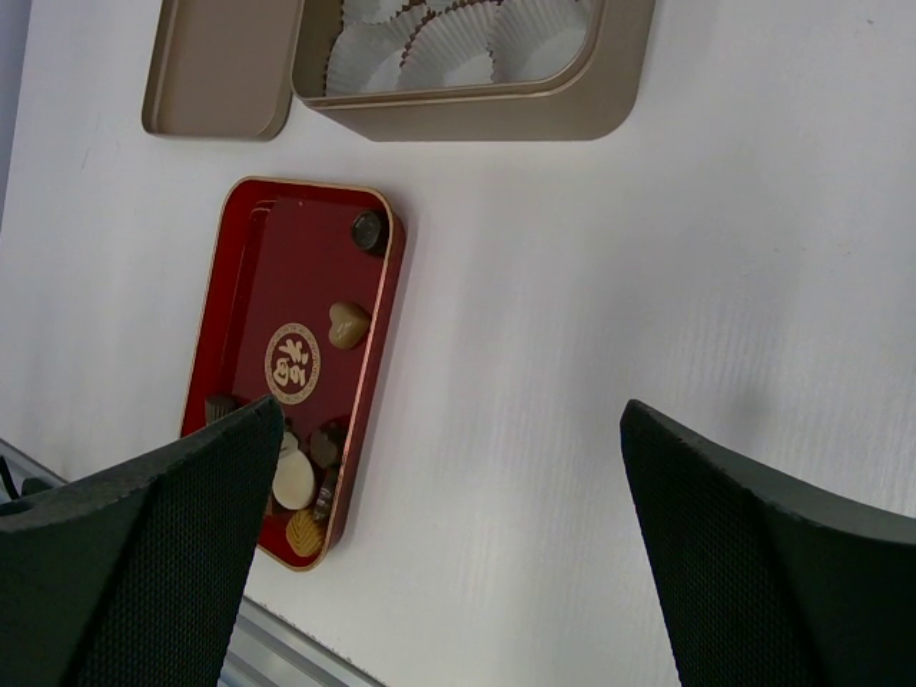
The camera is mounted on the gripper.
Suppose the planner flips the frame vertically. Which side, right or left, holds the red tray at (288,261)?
left
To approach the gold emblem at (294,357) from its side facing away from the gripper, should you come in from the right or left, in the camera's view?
left
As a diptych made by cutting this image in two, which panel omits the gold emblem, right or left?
right
